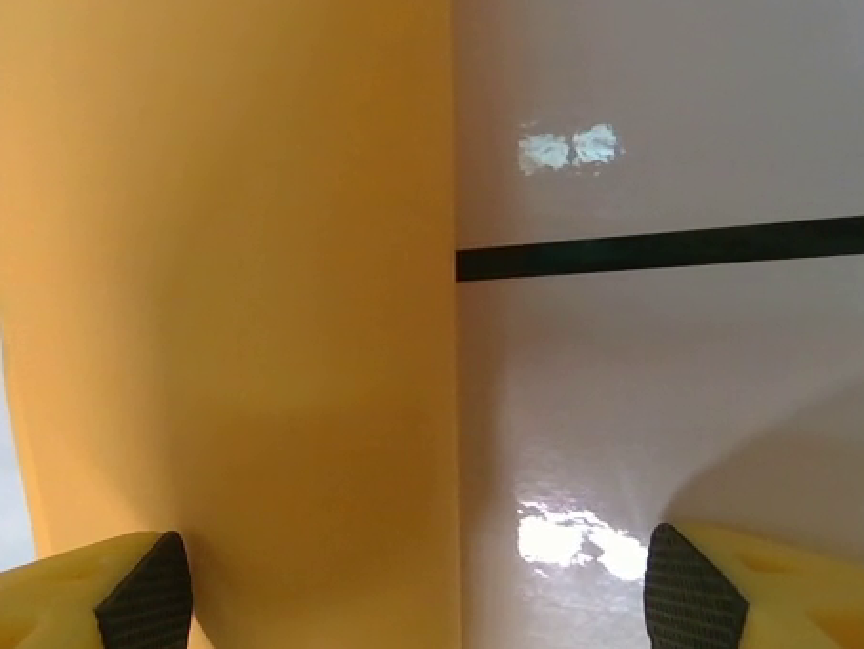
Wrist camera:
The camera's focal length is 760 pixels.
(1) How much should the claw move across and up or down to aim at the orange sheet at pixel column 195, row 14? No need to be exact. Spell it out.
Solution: left by three centimetres / up by six centimetres
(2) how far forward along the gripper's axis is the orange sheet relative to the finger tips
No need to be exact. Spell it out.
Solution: three centimetres
